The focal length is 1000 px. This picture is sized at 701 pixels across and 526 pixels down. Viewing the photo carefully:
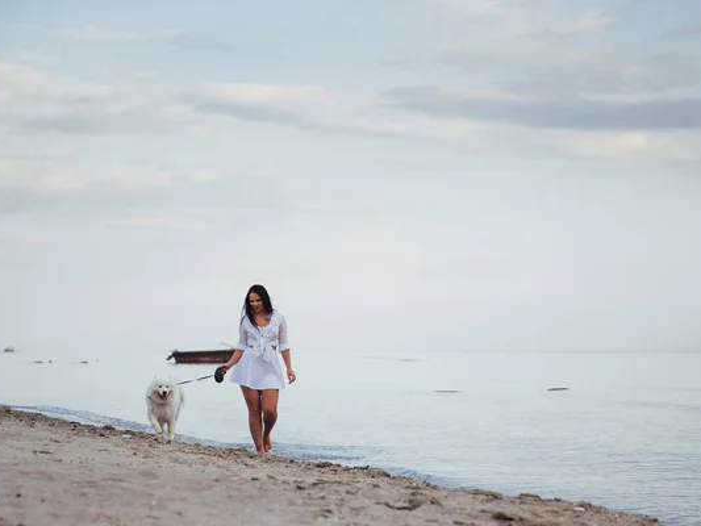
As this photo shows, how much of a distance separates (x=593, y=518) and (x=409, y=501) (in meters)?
1.72

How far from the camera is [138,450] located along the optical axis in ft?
34.2

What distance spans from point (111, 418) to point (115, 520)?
56.8 ft

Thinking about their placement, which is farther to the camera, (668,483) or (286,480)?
(668,483)

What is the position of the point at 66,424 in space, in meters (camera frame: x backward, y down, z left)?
(-14.15, 2.27, 4.01)

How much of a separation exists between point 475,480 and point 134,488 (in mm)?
7741

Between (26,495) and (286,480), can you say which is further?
(286,480)

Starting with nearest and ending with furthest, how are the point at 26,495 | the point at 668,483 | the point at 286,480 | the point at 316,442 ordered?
1. the point at 26,495
2. the point at 286,480
3. the point at 668,483
4. the point at 316,442

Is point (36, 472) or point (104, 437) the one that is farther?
point (104, 437)

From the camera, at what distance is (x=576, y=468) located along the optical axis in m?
16.8

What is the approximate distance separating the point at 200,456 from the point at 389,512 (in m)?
3.26

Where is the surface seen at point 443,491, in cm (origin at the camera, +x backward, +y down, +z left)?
(-925, 211, -86)

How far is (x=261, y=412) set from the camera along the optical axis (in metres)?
12.1

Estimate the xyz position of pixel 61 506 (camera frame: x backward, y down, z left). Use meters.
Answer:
(-7.15, 1.74, 2.06)

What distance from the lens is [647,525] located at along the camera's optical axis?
881 cm

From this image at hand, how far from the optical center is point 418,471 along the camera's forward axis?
15625 mm

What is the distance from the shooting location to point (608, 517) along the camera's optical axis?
8859mm

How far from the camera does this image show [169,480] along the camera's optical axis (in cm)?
831

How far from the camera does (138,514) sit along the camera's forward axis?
23.5 feet

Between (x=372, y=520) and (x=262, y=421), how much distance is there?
490 cm

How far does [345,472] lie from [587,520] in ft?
9.27

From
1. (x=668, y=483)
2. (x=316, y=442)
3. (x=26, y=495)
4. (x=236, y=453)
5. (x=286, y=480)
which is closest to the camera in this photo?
(x=26, y=495)

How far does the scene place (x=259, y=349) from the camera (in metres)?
11.6
